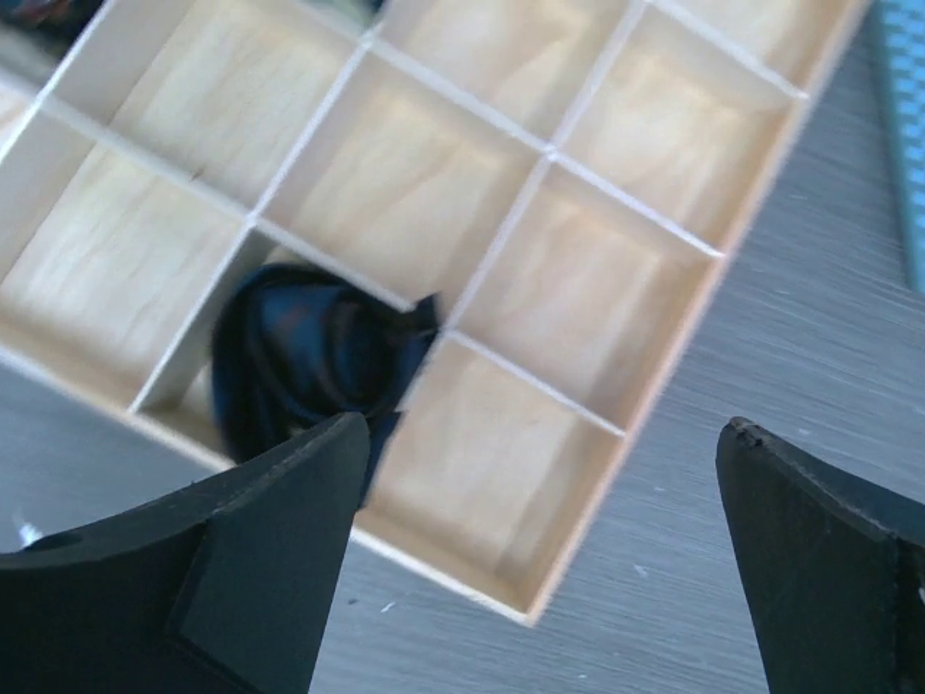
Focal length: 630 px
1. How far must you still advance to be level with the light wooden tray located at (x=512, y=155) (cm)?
24.3 centimetres
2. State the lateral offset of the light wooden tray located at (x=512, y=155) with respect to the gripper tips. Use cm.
left by 1.8 centimetres
